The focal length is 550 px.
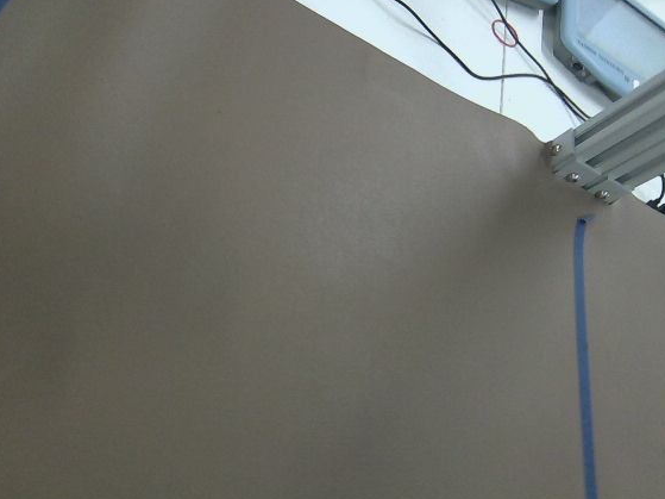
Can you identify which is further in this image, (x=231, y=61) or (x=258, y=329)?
(x=231, y=61)

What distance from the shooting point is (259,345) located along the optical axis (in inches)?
10.76

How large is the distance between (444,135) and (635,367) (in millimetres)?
216

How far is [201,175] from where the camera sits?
0.964ft

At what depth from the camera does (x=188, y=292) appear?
26.7 cm

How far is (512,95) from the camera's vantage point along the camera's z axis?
0.641m

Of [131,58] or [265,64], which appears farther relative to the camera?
[265,64]

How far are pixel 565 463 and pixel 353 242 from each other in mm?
184

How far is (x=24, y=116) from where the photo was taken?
26.2 cm

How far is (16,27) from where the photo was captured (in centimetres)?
27.6

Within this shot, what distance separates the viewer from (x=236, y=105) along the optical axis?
12.63 inches

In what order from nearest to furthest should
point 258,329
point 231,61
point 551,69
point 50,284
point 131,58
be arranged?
1. point 50,284
2. point 258,329
3. point 131,58
4. point 231,61
5. point 551,69

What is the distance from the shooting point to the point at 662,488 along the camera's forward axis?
0.361m

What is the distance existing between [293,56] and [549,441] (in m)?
0.287

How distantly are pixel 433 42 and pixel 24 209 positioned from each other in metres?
0.489

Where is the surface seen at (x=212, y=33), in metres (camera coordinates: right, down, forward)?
(-0.073, -0.130, 0.333)

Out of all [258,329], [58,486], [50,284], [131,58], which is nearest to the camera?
[58,486]

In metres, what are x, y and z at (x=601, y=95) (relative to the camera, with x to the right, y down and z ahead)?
(0.359, -0.205, 0.732)

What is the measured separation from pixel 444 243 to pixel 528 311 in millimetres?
75

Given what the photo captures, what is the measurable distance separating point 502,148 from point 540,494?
0.241 meters

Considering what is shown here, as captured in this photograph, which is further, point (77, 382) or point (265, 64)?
point (265, 64)

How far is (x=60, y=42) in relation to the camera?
0.933ft

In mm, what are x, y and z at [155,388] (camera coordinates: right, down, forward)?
(-78, 61, 244)
